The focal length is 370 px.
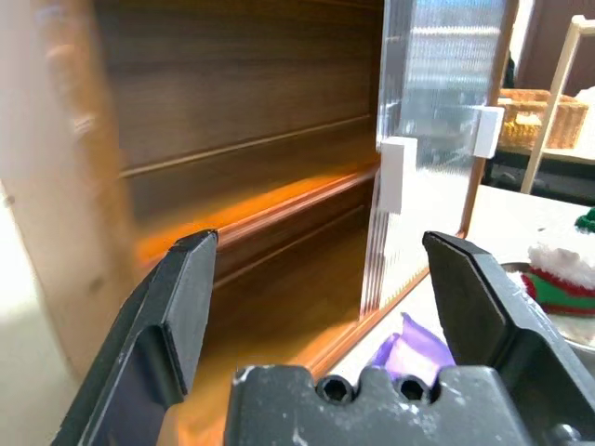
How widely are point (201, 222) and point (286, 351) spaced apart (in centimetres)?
16.7

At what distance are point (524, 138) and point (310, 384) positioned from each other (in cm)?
136.1

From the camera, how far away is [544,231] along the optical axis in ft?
1.185

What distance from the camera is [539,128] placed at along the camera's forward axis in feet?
3.686

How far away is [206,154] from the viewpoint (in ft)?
1.171

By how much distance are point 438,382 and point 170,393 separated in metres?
0.053

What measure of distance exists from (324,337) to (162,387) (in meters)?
0.278

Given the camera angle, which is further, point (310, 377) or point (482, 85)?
point (482, 85)

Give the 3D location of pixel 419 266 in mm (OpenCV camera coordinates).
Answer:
(139, 50, 411)

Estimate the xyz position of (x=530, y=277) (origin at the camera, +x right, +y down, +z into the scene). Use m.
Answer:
(0.224, 0.053, 0.344)

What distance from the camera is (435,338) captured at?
246 mm

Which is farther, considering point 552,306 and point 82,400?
point 552,306

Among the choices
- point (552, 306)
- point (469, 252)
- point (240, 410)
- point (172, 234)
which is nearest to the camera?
point (240, 410)

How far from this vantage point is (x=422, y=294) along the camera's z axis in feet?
1.376

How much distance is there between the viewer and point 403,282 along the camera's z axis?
38.9cm

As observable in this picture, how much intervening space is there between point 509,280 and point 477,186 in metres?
0.451

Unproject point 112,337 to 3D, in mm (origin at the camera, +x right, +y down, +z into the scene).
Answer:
(-35, 22, 67)

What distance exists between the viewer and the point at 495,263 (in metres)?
0.085

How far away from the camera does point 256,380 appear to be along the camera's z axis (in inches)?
2.40

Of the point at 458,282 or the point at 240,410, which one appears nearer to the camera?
the point at 240,410

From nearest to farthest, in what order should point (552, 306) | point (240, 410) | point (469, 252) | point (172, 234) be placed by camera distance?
point (240, 410), point (469, 252), point (172, 234), point (552, 306)

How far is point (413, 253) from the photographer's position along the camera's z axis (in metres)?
0.386

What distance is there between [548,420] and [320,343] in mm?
275
